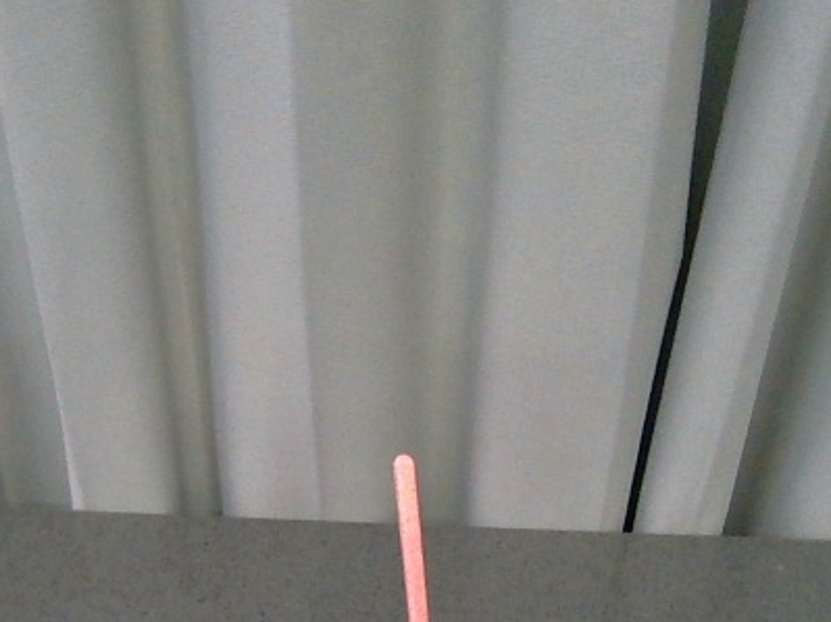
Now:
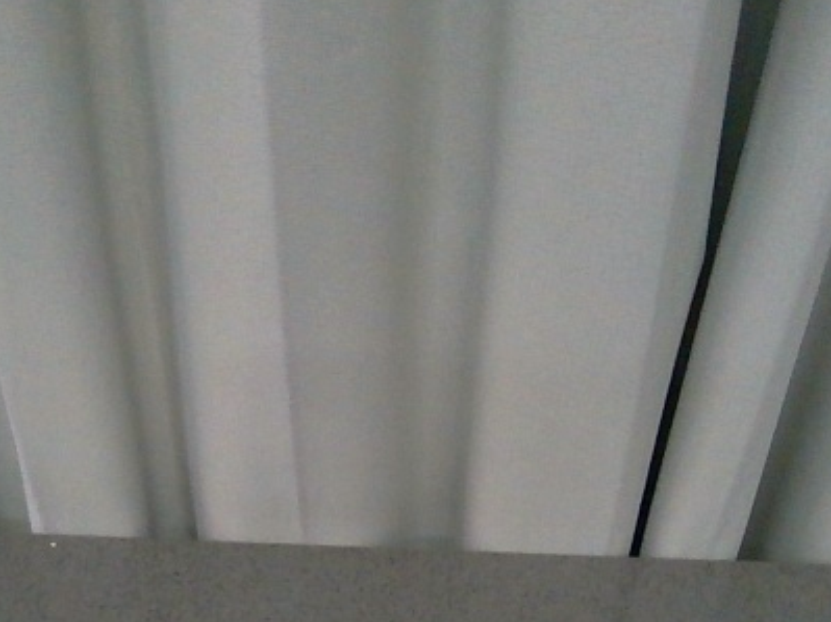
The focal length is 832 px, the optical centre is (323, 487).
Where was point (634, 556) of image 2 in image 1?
[626, 531]
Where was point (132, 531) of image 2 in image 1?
[164, 508]
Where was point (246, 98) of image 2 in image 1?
[277, 112]
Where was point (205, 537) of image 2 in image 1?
[231, 513]
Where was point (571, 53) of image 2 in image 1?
[558, 72]
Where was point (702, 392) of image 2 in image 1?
[684, 377]
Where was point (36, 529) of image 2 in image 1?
[77, 506]
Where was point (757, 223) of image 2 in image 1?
[727, 222]
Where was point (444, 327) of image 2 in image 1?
[450, 318]
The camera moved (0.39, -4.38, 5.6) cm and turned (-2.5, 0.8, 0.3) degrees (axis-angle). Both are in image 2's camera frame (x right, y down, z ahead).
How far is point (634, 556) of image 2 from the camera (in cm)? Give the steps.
Match in image 1: (626, 531)
Lens distortion: small
Without the rotation = (626, 531) rotated by (2.5, -0.8, -0.3) degrees = (613, 493)
Parallax in y = 493 - 556 = -63 px
Pixels from centre = 493 - 487 = 6 px
Depth = (focal length * move down - pixels from centre * move ahead) / parallax = (832 * (-4.38) - 6 * 5.6) / (-63) = (-3644.16 - 33.6) / (-63) = -3677.76 / (-63) = 58.4 cm
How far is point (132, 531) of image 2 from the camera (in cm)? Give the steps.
Match in image 1: (164, 508)
Lens distortion: small
Without the rotation = (164, 508) rotated by (2.5, -0.8, -0.3) degrees = (152, 473)
Parallax in y = 473 - 531 = -58 px
Pixels from centre = 473 - 487 = -14 px
Depth = (focal length * move down - pixels from centre * move ahead) / parallax = (832 * (-4.38) - (-14) * 5.6) / (-58) = (-3644.16 - (-78.4)) / (-58) = -3565.76 / (-58) = 61.5 cm
